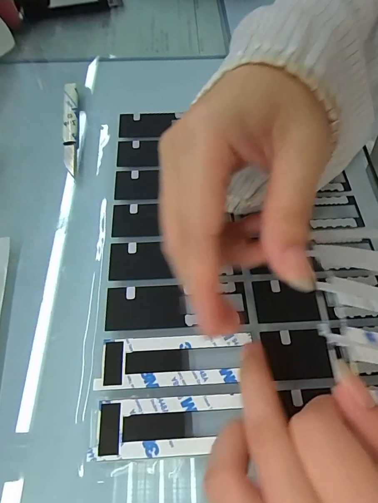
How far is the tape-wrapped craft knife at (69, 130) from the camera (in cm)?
27.5
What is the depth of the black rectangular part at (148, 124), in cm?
27.8
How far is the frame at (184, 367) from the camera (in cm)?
18.5
